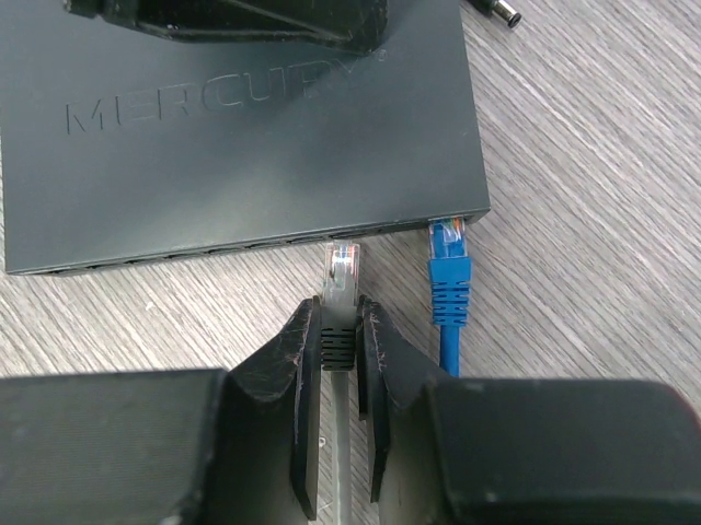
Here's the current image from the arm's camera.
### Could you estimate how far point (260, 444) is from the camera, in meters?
0.05 meters

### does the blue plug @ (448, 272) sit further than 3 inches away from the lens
Yes

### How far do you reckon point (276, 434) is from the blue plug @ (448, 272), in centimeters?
9 centimeters

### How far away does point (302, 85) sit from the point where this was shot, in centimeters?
14 centimeters

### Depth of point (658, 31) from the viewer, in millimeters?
151 millimeters

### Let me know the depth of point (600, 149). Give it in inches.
6 inches

